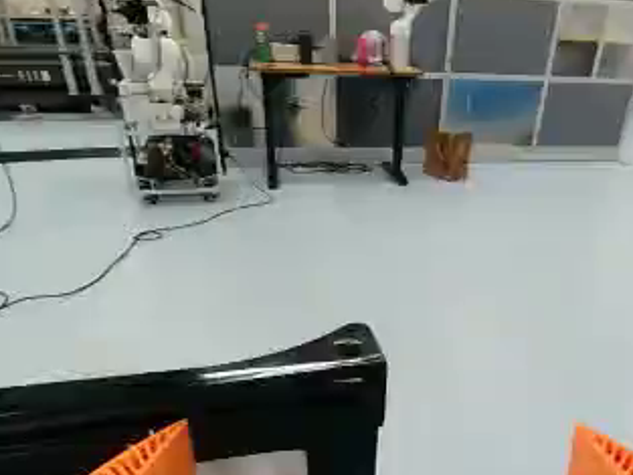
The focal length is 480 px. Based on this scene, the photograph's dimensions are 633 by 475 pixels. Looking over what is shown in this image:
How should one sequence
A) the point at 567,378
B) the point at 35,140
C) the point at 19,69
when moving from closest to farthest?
the point at 567,378 → the point at 35,140 → the point at 19,69

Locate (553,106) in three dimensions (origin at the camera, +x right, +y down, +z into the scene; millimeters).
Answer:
(1954, -1076, 4001)

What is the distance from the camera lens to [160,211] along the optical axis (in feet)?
9.757

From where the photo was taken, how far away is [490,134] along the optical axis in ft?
13.133

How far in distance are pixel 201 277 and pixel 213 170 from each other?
113.3cm

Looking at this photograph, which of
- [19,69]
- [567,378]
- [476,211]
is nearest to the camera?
[567,378]

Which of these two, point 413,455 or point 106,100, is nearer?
point 413,455

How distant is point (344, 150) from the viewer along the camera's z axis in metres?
3.887

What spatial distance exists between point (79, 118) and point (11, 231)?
10.004 feet

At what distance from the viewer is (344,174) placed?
371.3 centimetres

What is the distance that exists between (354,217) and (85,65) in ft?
13.057

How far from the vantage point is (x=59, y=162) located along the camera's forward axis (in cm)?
402.5

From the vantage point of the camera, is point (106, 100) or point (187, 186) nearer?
point (187, 186)

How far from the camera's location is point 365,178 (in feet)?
11.869

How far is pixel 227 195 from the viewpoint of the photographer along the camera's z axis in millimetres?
3257

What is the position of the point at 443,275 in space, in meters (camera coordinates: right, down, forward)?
(0.583, 0.178, 2.166)

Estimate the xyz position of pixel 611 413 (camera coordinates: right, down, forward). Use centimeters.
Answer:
(88.7, 52.2, 128.4)

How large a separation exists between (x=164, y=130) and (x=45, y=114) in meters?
3.335

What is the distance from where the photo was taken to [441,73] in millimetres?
3792

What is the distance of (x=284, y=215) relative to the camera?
2.905m

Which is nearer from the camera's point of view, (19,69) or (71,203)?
(71,203)

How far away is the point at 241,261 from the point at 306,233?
1.454 feet

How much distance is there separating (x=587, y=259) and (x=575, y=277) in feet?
0.846
